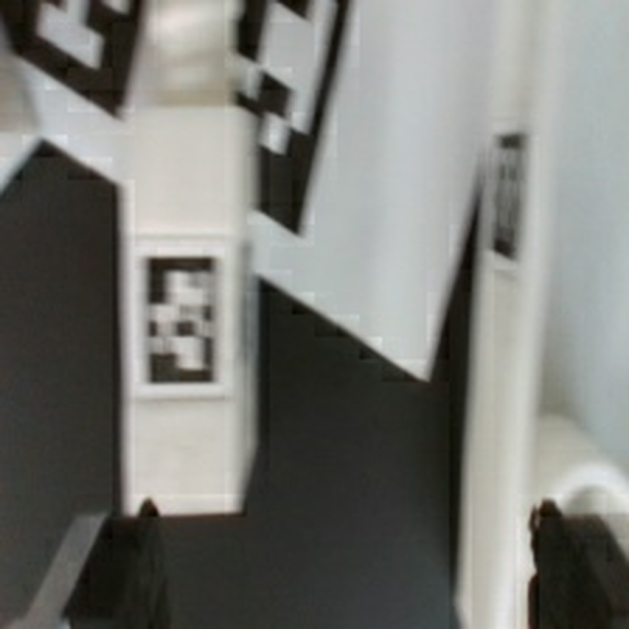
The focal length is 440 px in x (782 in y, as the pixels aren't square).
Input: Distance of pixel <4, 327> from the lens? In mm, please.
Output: 149
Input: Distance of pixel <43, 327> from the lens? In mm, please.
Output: 149
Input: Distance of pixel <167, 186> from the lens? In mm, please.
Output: 116
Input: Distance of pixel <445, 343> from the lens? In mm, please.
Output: 150
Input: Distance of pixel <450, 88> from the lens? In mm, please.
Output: 141
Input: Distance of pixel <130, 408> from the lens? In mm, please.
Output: 121
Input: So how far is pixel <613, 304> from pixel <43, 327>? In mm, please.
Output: 191
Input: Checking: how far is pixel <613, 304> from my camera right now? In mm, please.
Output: 148
